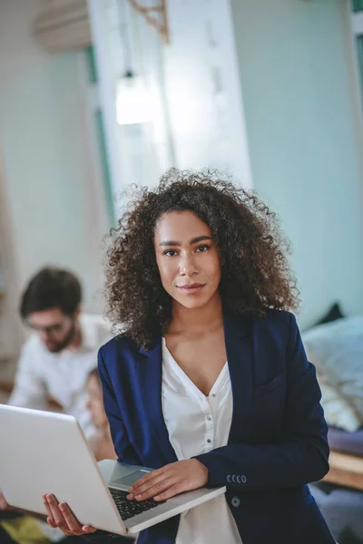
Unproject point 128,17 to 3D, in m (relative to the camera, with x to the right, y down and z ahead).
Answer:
(-0.23, -1.12, 3.26)

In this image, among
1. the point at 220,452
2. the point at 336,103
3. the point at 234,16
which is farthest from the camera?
the point at 336,103

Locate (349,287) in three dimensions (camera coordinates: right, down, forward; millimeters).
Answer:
(783, 74, 3432)

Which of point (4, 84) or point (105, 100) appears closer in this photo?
point (105, 100)

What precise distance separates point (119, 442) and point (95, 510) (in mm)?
243

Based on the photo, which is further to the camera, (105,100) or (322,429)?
(105,100)

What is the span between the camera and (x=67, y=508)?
1.36 meters

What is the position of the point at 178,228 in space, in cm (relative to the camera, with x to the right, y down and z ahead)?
(-1, -8, 145)

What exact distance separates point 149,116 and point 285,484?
2.20 meters

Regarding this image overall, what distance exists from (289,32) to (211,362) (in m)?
2.07

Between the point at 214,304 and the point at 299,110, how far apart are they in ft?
6.08

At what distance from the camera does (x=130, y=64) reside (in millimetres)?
3242

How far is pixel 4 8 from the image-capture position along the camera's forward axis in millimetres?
4500

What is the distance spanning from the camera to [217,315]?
1534mm

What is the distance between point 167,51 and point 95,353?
4.44 ft

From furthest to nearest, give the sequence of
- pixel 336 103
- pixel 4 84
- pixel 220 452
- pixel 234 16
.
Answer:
1. pixel 4 84
2. pixel 336 103
3. pixel 234 16
4. pixel 220 452

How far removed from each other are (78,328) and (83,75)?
214 centimetres

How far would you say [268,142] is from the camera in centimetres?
297

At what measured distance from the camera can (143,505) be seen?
1344 millimetres

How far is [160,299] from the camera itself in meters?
1.58

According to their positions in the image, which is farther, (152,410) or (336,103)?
(336,103)

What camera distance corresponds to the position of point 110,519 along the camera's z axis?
1257 mm

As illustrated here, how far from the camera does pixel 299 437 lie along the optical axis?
143cm
